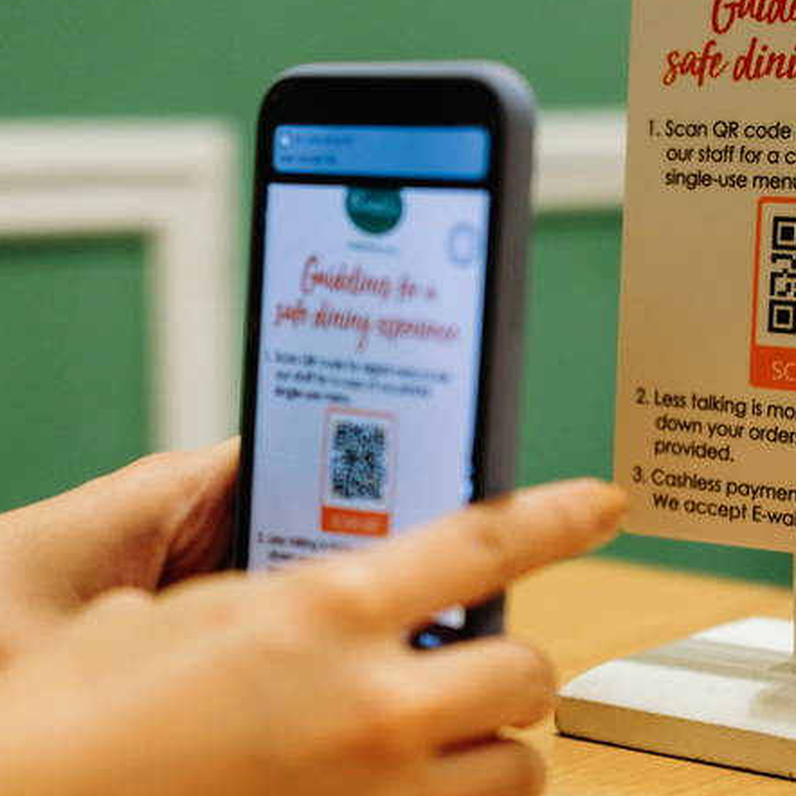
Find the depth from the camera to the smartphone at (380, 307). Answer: Estimated at 49.6 cm.
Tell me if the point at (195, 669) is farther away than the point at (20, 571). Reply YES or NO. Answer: NO
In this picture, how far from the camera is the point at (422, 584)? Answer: It's about 43.5 cm away.
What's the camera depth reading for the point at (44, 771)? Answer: About 41.2 cm from the camera.
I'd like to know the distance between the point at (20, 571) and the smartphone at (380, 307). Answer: Roughly 13.2 cm.
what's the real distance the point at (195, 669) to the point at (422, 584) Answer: 5.3 cm or so.
